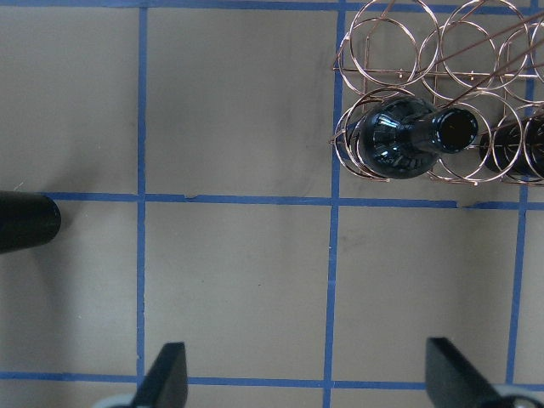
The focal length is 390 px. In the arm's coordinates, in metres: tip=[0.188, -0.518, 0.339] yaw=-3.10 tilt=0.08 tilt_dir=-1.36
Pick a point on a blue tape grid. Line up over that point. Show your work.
Blue tape grid: pixel (269, 382)
Going straight down, the gripper lands at: (287, 245)
Gap right in the image: about -0.028 m
Gap up in the image: about -0.182 m
Image right, in the arm's axes = (cos(yaw), sin(yaw)) = (cos(-3.10), sin(-3.10)) = (-0.999, -0.042)
Image up, in the arm's axes = (-sin(yaw), cos(yaw)) = (0.042, -0.999)
Move = gap right * image right + gap up * image up = -0.028 * (-0.999, -0.042) + (-0.182) * (0.042, -0.999) = (0.020, 0.183) m
Target = tip + move = (0.188, -0.518) + (0.020, 0.183) = (0.208, -0.335) m
Distance to move = sqrt(0.020^2 + 0.183^2) = 0.184 m
Already lined up (within 0.02 m)? 0.184 >= 0.02, so no
